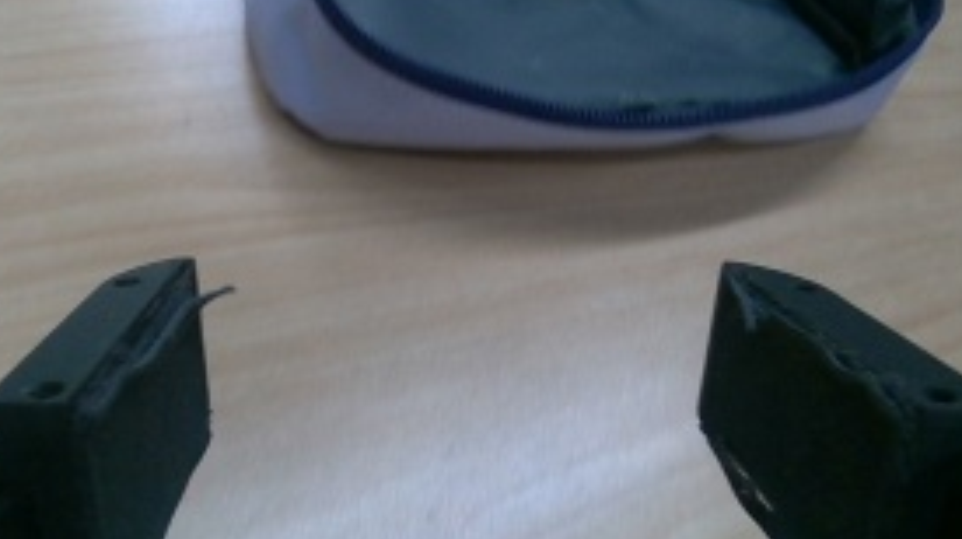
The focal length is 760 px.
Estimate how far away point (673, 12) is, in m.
0.284
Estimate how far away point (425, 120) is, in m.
0.205
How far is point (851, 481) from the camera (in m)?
0.079
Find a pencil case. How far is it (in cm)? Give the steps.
Location: (487, 26)
Edge pixels: (246, 26), (932, 26)
Size in the image = 932 - 246 = 686 px
Real size ≈ 21.4 cm
Distance from the camera = focal length * real size / size in the image = 760 * 21.4 / 686 = 23.7 cm
